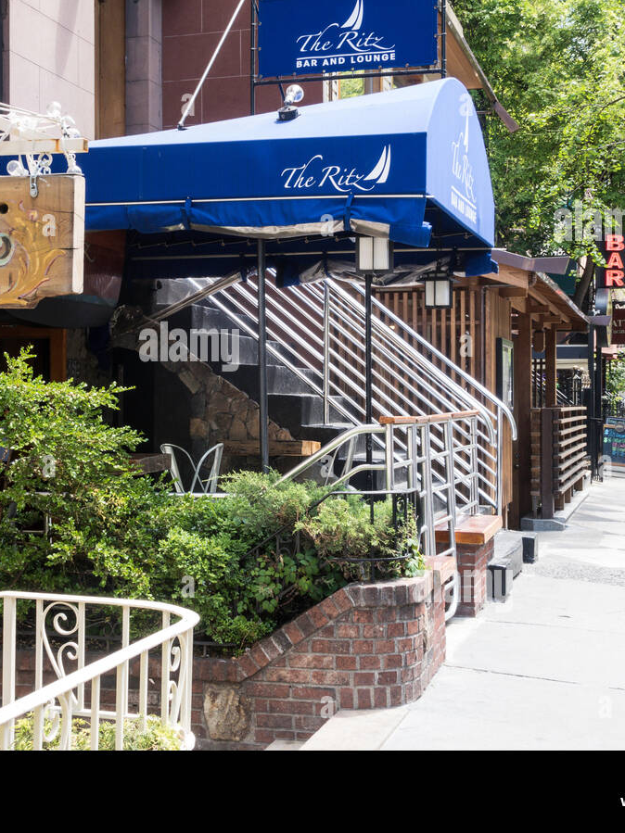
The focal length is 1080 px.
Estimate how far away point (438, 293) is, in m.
9.508
